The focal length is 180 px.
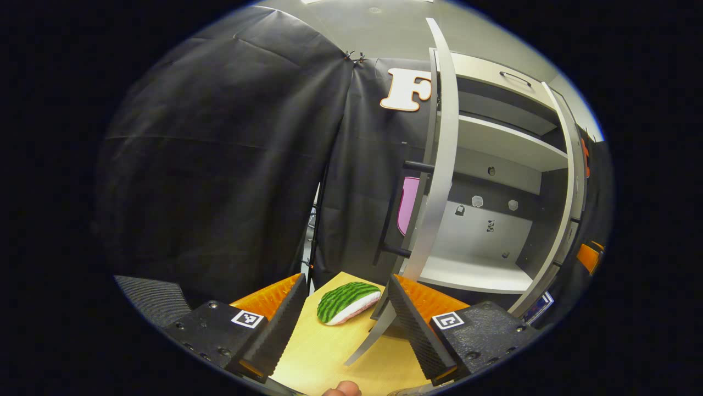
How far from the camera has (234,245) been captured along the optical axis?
1.756 feet

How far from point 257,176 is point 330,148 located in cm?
46.1

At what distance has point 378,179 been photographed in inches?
31.99

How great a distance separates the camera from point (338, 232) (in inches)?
35.89

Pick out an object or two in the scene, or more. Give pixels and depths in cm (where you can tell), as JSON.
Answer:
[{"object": "grey cabinet", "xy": [495, 146], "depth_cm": 38.2}, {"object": "wooden table", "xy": [329, 352]}]

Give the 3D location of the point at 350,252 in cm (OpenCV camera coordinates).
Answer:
(-0.6, 31.8, 88.5)

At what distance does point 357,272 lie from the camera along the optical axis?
875mm

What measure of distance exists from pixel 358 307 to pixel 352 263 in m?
0.371

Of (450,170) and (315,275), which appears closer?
(450,170)

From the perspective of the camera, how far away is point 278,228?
0.740 metres

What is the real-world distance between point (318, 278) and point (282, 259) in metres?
0.313

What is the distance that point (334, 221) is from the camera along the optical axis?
3.016 feet

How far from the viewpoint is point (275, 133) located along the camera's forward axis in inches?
22.93

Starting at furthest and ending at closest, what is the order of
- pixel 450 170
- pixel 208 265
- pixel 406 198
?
pixel 406 198 → pixel 208 265 → pixel 450 170

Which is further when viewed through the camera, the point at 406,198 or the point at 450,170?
the point at 406,198

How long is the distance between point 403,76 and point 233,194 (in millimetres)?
1036

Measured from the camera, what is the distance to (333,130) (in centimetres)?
87.2

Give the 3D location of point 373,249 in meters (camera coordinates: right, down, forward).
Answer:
(0.109, 0.283, 0.836)
